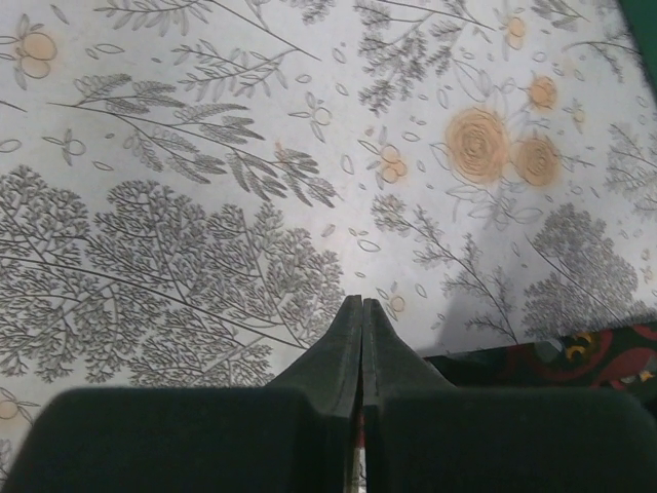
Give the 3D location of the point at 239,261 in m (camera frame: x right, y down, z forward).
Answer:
(-0.037, 0.006, 0.190)

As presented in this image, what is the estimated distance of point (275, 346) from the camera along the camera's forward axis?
0.639ft

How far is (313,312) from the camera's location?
0.200 meters

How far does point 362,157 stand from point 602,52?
17.3 centimetres

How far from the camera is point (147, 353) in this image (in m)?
0.180

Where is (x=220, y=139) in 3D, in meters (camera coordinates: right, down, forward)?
(-0.044, -0.044, 0.187)

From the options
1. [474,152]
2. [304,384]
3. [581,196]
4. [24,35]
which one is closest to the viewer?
[304,384]

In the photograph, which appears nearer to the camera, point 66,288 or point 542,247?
point 66,288

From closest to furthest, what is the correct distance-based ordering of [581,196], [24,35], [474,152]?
[24,35], [474,152], [581,196]

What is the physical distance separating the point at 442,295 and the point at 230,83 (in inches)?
5.45

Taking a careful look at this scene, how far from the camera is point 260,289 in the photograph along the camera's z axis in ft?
0.631

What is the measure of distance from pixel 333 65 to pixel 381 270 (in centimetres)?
9.7

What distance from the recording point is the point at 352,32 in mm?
203

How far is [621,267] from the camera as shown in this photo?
0.258 m

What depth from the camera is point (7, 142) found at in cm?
16.6

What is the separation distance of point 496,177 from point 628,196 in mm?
104

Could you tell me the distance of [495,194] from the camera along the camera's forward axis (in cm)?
22.8

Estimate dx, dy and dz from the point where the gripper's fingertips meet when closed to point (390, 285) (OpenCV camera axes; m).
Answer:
(0.018, -0.002, 0.062)

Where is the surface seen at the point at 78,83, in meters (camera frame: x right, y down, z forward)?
(-0.092, -0.060, 0.172)

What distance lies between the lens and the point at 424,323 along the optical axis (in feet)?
0.710

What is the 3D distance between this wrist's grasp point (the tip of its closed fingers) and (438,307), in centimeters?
8.3

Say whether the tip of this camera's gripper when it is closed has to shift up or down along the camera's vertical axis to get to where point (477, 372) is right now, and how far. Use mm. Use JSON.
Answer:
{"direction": "down", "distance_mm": 42}

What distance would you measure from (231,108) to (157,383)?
0.115 m

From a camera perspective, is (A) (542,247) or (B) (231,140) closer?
(B) (231,140)

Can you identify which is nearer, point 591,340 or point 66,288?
point 66,288

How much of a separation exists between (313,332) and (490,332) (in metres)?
0.098

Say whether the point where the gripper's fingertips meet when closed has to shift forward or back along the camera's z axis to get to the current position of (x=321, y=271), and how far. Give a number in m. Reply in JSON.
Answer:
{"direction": "forward", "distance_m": 0.052}
